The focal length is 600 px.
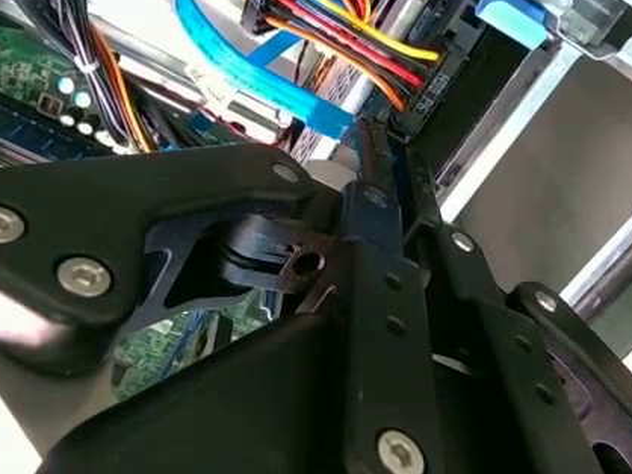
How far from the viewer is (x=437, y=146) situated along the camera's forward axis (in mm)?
160

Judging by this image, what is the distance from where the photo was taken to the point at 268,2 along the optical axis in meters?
0.143

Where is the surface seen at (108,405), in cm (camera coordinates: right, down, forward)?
(-2.5, 2.0, 7.3)

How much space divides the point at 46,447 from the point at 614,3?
143 mm

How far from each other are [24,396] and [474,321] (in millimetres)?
68

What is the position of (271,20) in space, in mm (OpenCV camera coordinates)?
(-11, -54, 147)

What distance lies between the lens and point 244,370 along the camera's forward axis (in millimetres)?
79

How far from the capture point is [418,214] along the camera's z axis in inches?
5.14

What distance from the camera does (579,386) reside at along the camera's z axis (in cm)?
10.6

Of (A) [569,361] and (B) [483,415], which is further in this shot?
(A) [569,361]

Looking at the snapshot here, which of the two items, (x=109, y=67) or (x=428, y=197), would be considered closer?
(x=428, y=197)

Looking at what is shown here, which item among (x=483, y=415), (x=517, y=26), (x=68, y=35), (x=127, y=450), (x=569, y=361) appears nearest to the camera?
(x=127, y=450)

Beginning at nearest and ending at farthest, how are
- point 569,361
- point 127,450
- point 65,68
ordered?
1. point 127,450
2. point 569,361
3. point 65,68

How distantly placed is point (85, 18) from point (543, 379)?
205 mm

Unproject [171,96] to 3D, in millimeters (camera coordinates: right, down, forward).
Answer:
(-65, -63, 268)

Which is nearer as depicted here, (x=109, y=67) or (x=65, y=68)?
(x=109, y=67)

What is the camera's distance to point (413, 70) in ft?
0.471

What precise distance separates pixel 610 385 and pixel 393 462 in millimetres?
57

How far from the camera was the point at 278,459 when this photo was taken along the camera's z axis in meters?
0.069

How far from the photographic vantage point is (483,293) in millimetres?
113

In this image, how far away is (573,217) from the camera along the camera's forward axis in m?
0.213

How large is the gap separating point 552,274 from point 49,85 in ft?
0.809

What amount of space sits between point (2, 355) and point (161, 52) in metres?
0.253
